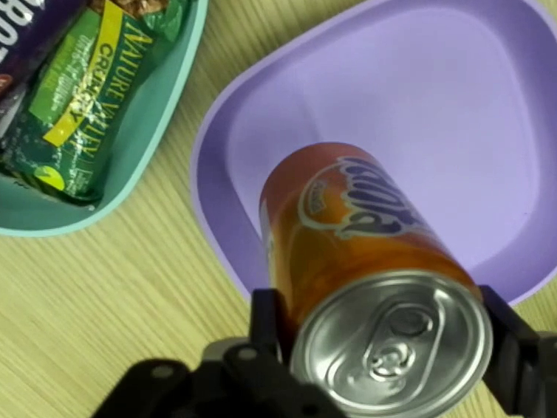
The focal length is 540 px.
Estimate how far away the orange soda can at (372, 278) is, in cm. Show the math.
Real span ≈ 5.2 cm
Edge pixels: (292, 344), (432, 231)
Apparent span = √((432 − 292)² + (344 − 231)²) = 180 px
Distance from the camera = focal length × real span ÷ apparent span = 540 × 5.2 ÷ 180 = 15.6 cm
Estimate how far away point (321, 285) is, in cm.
14.0
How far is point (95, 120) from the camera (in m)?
0.234
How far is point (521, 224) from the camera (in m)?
0.308
